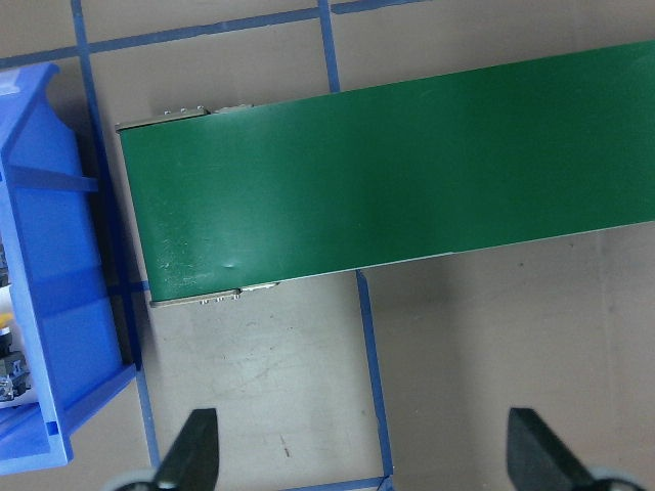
Query: Does the spot at pixel (472, 306) fall at a range of less than 30 cm from the camera? True or false?
Result: False.
Query: Give me the range from the camera to the spot at pixel (476, 303). Roughly is fine.
Result: From the lens, the spot at pixel (476, 303) is about 48 cm away.
Query: Distance of the spot at pixel (385, 238) from camera < 100 cm? True or false?
Result: True.
Query: Say whether the spot at pixel (520, 339) sits closer to the lens than the spot at pixel (573, 175) does. True or false?
Result: False.
Query: Nearer to camera: the spot at pixel (66, 170), or the spot at pixel (16, 170)?
Result: Of the spot at pixel (66, 170) and the spot at pixel (16, 170), the lower depth value goes to the spot at pixel (16, 170).
Query: How far would I have to move to get from the spot at pixel (385, 238) to the spot at pixel (66, 170) in a straight line? Roughly is fine.
Result: The 3D distance between the spot at pixel (385, 238) and the spot at pixel (66, 170) comes to 30 cm.
